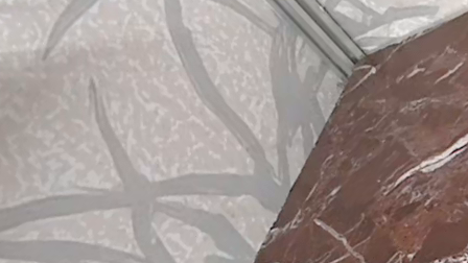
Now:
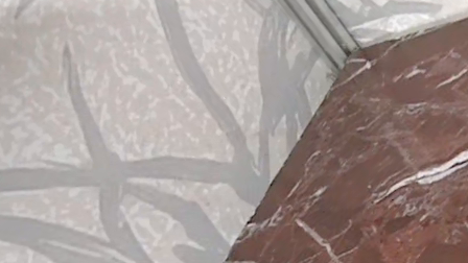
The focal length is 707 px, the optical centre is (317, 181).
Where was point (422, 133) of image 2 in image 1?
[424, 126]
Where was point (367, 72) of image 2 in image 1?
[373, 77]
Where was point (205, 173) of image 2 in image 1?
[228, 187]
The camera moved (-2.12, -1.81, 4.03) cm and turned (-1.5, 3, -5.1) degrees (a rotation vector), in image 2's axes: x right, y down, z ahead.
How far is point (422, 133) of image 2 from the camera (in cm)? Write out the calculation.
Same point in image 1: (424, 126)
Lens distortion: small
Without the rotation = (424, 126) rotated by (1.5, -3, 5.1) degrees = (392, 116)
Parallax in x = 392 - 422 = -30 px
Pixels from centre = 392 - 317 = 75 px
Depth = (focal length * move right - pixels from centre * move ahead) / parallax = (707 * (-2.12) - 75 * 4.03) / (-30) = (-1498.84 - 302.25) / (-30) = -1801.09 / (-30) = 60.0 cm
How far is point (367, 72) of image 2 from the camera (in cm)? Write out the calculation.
Same point in image 1: (373, 77)
Lens distortion: small, but non-square pixels can throw off triangulation
Depth: about 74.3 cm
